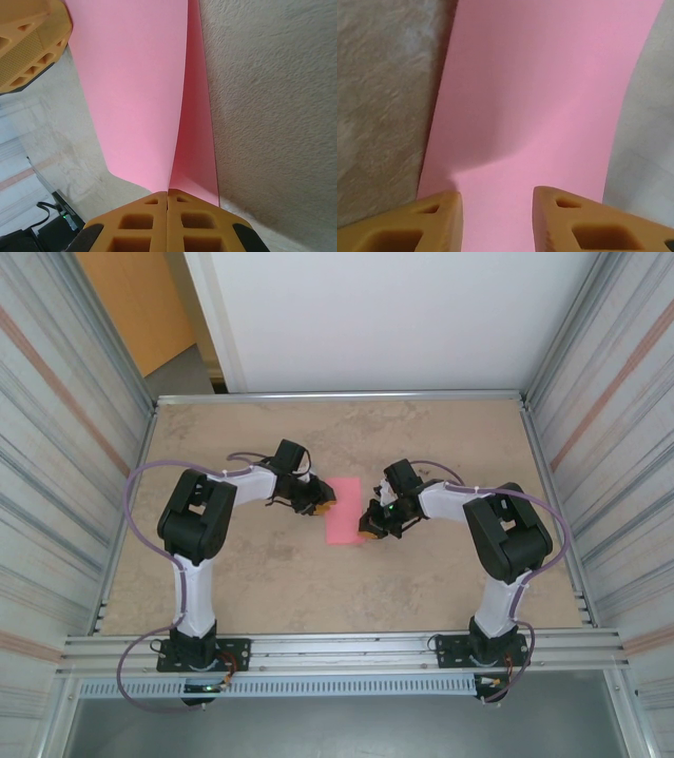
Quick check: fingertips to the curved paper located at (x=566, y=26), along the approach axis, how far? [cm]
2.1 centimeters from the fingertips.

How should the TCP move vertically in its camera image, up or down, to point straight at the curved paper located at (x=566, y=26)?
Move the hand up.

How far to the left or right of where the gripper is pointing is the curved paper located at (x=566, y=26)? [cm]
Something like 2.0 centimeters to the right.

